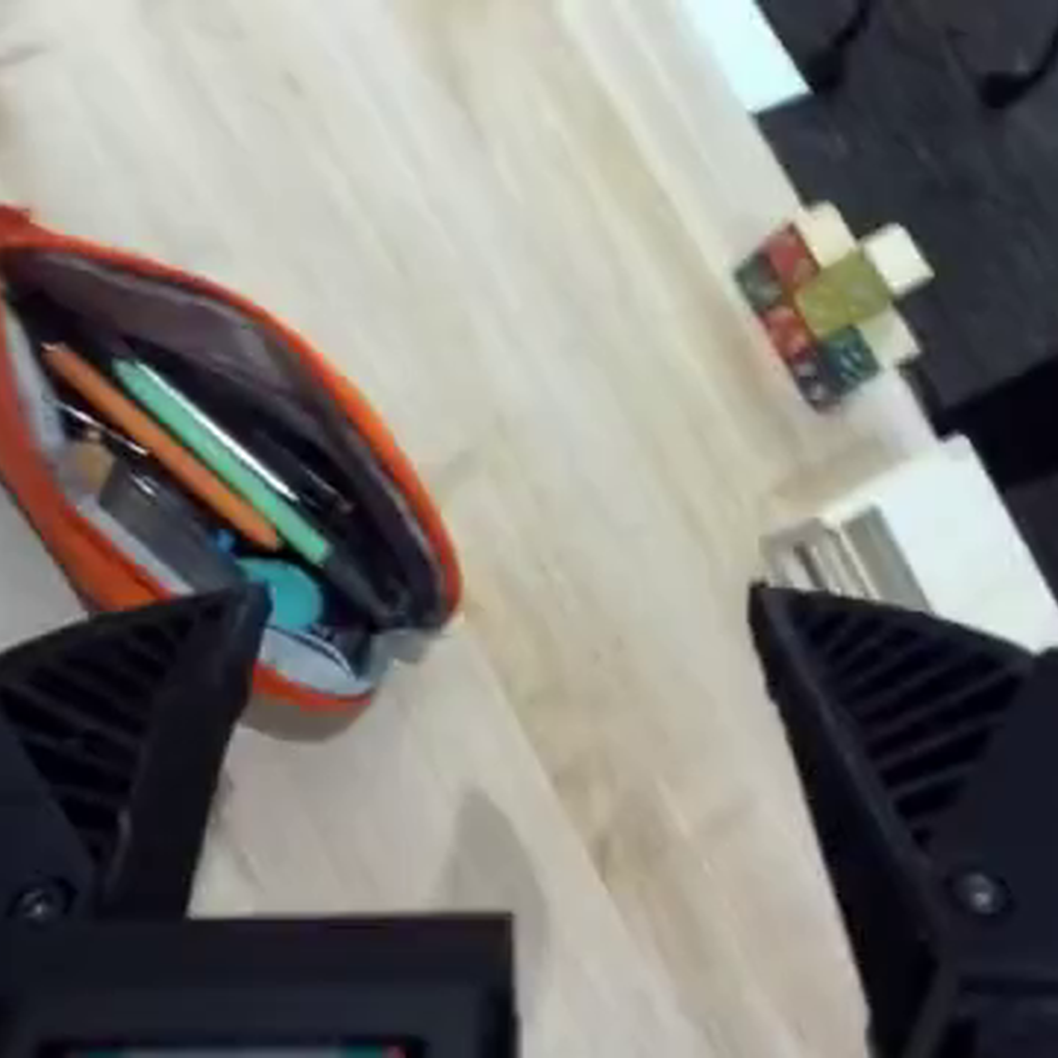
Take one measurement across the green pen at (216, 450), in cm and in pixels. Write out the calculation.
Physical span ≈ 14.7 cm
Opposite edges: (119, 359), (392, 617)
Span in the image = √((392 - 119)² + (617 - 359)²) = 376 px
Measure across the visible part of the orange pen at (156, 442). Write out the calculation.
Physical span ≈ 11.6 cm
Opposite edges: (45, 345), (277, 548)
Span in the image = √((277 - 45)² + (548 - 345)²) = 308 px
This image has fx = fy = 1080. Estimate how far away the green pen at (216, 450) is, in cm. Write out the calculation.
Depth = focal length × physical span / span in the image = 1080 × 14.7 / 376 = 42.2 cm
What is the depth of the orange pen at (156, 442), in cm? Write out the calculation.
Depth = focal length × physical span / span in the image = 1080 × 11.6 / 308 = 40.7 cm
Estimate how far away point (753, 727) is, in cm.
53.2
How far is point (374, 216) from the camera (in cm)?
53.0
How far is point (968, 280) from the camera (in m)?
2.06
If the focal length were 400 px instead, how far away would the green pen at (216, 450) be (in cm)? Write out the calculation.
Depth = focal length × physical span / span in the image = 400 × 14.7 / 376 = 15.6 cm
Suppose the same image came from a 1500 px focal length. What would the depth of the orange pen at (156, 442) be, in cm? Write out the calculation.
Depth = focal length × physical span / span in the image = 1500 × 11.6 / 308 = 56.5 cm
